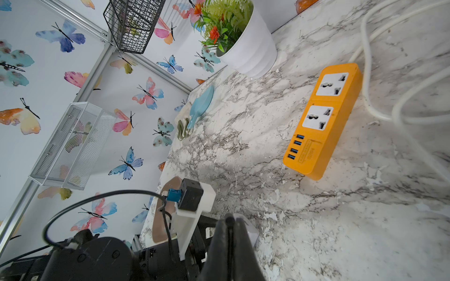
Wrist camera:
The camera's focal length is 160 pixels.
Operator: How far does the orange power strip lie from the point of view of this shot, in cm? Answer in JSON.
Robot: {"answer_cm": 21.6}
Operator: Need the orange power strip's length. Use cm. Answer in JSON.
Robot: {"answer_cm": 15.6}
